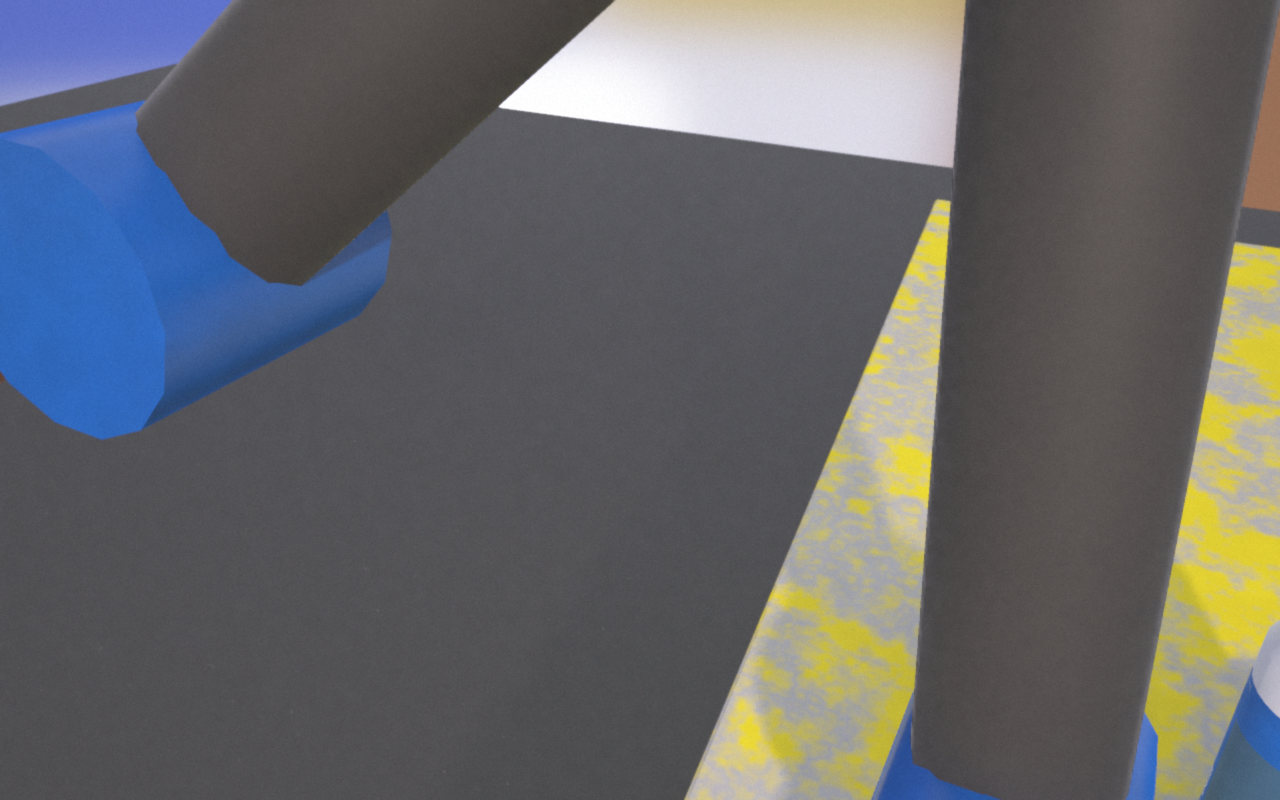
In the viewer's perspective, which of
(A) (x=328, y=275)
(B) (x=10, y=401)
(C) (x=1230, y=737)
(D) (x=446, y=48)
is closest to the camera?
(D) (x=446, y=48)

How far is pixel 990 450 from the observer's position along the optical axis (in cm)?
23.3

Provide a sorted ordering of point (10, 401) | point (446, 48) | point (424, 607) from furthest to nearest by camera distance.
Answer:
1. point (10, 401)
2. point (424, 607)
3. point (446, 48)

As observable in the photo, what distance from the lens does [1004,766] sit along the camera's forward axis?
0.860 feet

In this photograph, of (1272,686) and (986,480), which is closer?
(986,480)

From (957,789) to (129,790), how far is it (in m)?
1.513

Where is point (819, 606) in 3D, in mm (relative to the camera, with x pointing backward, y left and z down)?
(-545, -91, 104)

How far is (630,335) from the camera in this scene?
2884 millimetres

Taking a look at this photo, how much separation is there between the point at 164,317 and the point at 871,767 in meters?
0.342

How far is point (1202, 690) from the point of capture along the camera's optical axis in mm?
503

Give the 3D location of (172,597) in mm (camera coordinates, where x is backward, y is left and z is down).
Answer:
(-1854, 803, 339)

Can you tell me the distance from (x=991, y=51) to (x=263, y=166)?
6.02 inches

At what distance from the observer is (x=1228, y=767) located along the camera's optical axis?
38.9 cm

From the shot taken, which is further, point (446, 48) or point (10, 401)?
point (10, 401)

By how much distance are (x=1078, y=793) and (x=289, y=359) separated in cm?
260.6

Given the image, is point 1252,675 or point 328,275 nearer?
point 328,275

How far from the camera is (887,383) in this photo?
770mm

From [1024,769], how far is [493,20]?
8.26 inches

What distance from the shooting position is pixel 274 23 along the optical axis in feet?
0.734

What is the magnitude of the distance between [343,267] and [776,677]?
0.992 ft

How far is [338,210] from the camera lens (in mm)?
248

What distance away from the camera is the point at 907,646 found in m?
0.521

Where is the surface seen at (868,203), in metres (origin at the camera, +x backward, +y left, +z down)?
(-4.009, -0.848, -0.729)
